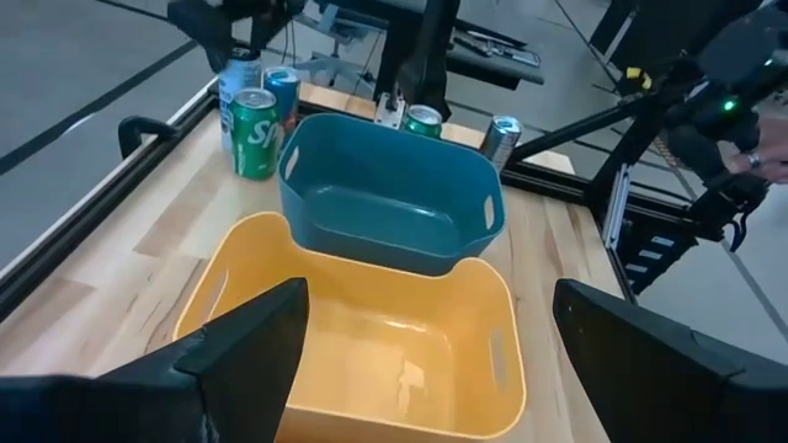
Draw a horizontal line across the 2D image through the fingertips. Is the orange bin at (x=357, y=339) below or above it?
Below.
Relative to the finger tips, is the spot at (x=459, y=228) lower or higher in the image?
Higher.
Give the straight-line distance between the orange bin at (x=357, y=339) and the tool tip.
About 35.6 cm.
